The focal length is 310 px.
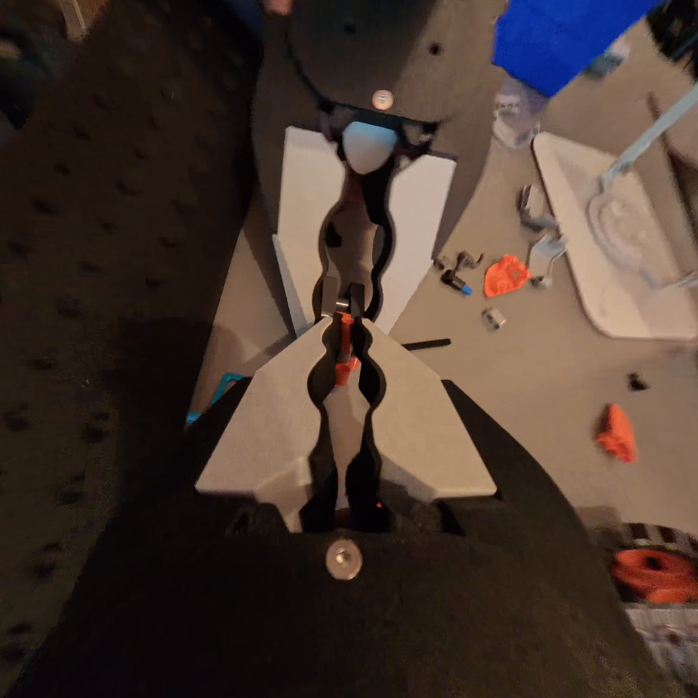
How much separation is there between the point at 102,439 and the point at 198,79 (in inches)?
7.74

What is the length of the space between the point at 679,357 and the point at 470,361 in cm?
24.4

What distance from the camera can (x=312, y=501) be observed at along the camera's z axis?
5.94 inches

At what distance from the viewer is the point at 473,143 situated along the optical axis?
0.12 m

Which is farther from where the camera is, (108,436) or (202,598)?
(108,436)

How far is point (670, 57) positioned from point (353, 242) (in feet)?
3.64

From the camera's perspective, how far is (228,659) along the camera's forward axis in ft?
0.13

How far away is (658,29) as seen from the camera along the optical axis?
5.818ft

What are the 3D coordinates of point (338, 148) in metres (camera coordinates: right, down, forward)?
(-0.005, -0.096, 0.146)

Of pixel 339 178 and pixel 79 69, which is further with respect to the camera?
pixel 79 69

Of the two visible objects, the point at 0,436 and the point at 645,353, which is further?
the point at 645,353

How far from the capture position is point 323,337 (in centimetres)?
11.4

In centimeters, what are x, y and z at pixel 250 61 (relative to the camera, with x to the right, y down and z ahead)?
(-6.2, -18.1, 19.1)

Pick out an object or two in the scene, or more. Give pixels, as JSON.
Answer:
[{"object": "slim orange plastic link", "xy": [344, 355]}]

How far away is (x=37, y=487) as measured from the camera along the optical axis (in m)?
0.10

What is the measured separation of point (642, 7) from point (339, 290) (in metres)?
0.39

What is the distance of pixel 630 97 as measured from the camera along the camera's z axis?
0.44 meters

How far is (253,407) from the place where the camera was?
0.08 metres
